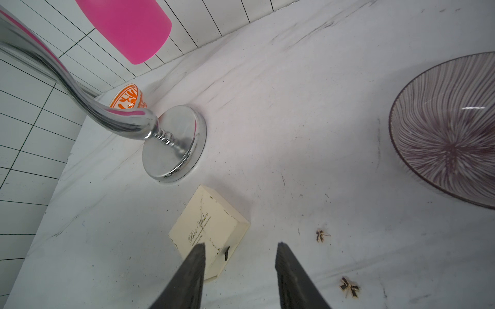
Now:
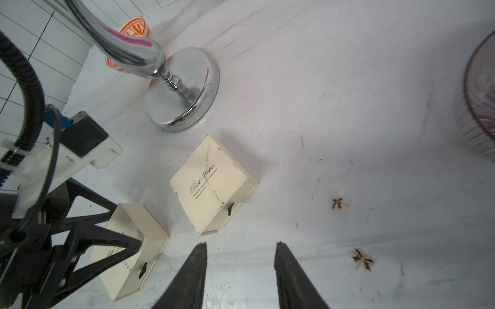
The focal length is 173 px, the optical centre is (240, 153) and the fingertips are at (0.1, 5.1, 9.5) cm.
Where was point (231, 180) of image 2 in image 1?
[224, 226]
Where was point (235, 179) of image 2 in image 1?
[228, 224]
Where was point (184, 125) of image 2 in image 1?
[179, 175]
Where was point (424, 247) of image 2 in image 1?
[398, 267]
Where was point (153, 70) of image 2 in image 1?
[147, 133]
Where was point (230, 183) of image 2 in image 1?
[223, 229]
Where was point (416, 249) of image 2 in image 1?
[392, 270]
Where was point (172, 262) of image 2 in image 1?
out of view
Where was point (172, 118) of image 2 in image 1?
[167, 170]
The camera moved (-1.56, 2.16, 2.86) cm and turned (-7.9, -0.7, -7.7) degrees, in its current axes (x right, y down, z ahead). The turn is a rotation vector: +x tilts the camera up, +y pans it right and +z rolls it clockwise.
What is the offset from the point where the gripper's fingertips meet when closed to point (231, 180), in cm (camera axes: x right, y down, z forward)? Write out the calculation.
In image 1: (224, 226)
Lens distortion: small, but non-square pixels can throw off triangulation
Estimated depth ~ 18.3 cm
Right of the camera ~ -1.0 cm
Down from the camera ~ 2.7 cm
Offset = (right, down, depth) - fingertips = (-1.0, 2.7, 18.3) - (0.1, 5.1, 9.5) = (-1.1, -2.4, 8.8) cm
Would closing now pinch that exact spot? no
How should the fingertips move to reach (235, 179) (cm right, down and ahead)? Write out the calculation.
In image 1: (228, 224)
Lens distortion: small, but non-square pixels can throw off triangulation
Estimated depth ~ 18.2 cm
Right of the camera ~ -0.5 cm
Down from the camera ~ 2.5 cm
Offset = (right, down, depth) - fingertips = (-0.5, 2.5, 18.2) - (0.1, 5.1, 9.5) = (-0.6, -2.6, 8.7) cm
Would closing now pinch that exact spot? no
